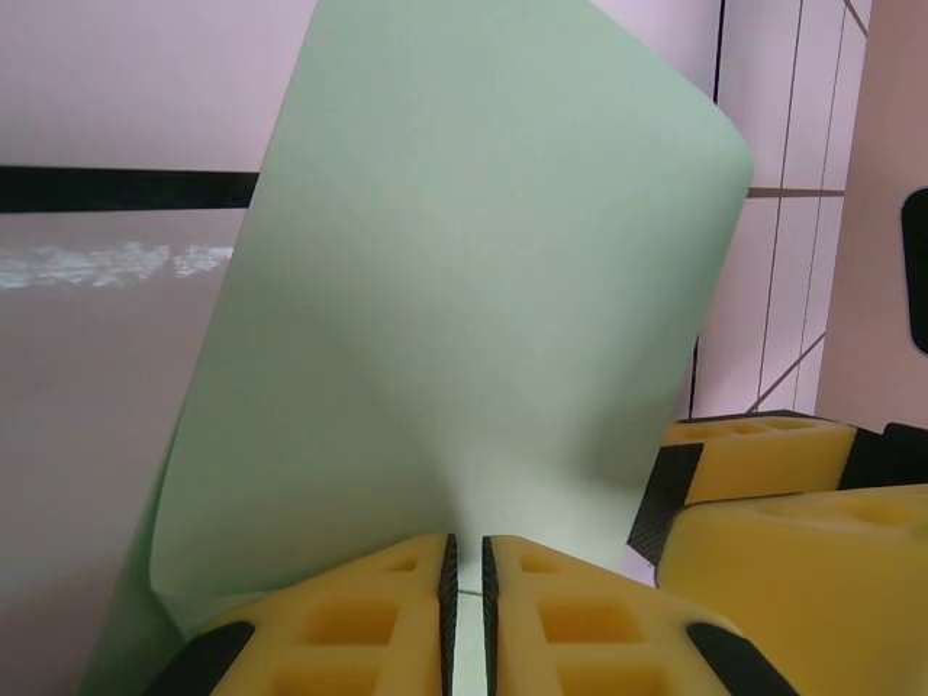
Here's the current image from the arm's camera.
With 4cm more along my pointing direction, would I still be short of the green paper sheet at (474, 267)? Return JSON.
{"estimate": false}
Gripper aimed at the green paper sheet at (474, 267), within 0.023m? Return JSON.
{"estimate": false}
